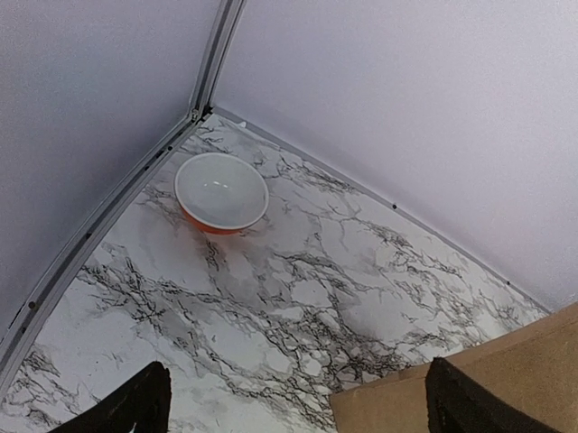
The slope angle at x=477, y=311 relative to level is 0°.
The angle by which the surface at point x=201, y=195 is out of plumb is 58°.
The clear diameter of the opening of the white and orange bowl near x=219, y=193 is 4 in.
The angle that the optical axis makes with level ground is 47°.
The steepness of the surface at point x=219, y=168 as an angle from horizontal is 48°.
